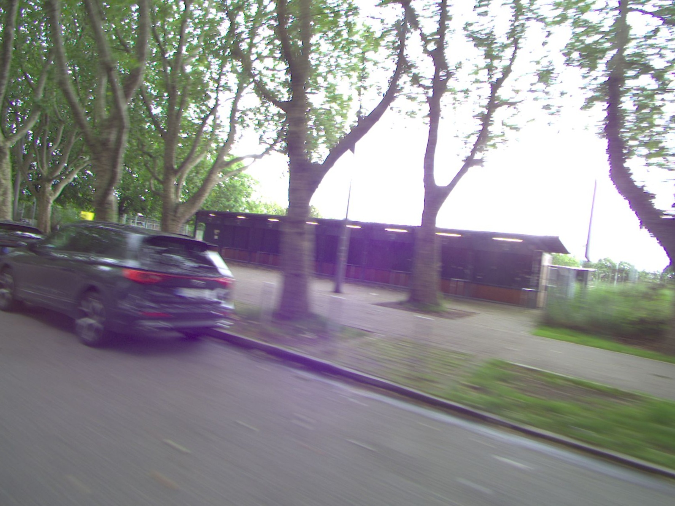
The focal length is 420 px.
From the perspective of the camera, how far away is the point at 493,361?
287 inches

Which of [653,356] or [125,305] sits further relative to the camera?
[653,356]

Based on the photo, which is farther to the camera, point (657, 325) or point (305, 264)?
point (657, 325)

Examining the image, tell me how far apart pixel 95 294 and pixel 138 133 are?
20035 mm

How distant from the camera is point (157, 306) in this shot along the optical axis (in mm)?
5532

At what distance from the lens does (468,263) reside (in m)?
21.6

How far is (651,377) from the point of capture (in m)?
7.58

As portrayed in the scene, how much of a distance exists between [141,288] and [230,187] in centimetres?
3764

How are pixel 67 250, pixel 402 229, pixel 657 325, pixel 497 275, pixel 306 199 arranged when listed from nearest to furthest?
1. pixel 67 250
2. pixel 306 199
3. pixel 657 325
4. pixel 497 275
5. pixel 402 229

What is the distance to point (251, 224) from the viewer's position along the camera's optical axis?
2866cm

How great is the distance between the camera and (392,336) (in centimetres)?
860

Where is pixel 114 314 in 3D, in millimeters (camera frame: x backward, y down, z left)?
(-5363, 752, 2806)

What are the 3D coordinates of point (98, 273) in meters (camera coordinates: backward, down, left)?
(-5.67, 0.27, 3.17)

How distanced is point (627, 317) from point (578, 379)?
6850 millimetres

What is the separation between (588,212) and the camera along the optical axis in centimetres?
1405

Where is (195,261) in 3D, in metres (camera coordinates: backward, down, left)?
(-6.02, 0.12, 2.02)

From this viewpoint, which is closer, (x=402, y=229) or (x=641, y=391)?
(x=641, y=391)

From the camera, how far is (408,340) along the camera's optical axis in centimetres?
839

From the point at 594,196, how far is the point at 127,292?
1455 cm

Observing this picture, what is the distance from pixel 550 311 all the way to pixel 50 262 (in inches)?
512

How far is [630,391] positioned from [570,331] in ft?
20.9

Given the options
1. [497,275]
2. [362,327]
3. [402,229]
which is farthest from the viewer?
[402,229]

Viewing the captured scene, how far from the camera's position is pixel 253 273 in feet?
70.3
